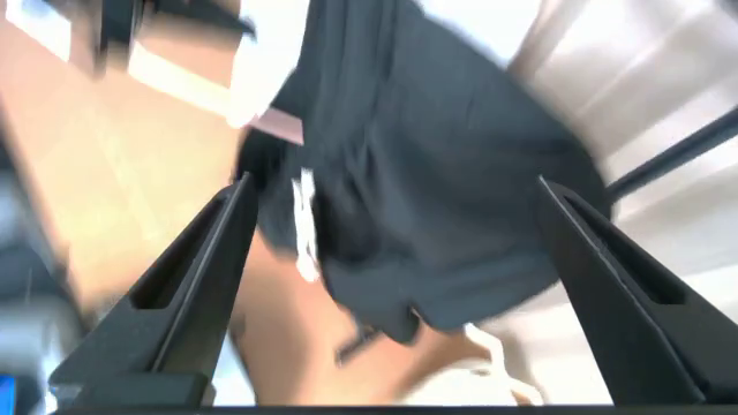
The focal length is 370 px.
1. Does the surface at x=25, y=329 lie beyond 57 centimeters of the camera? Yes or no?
No
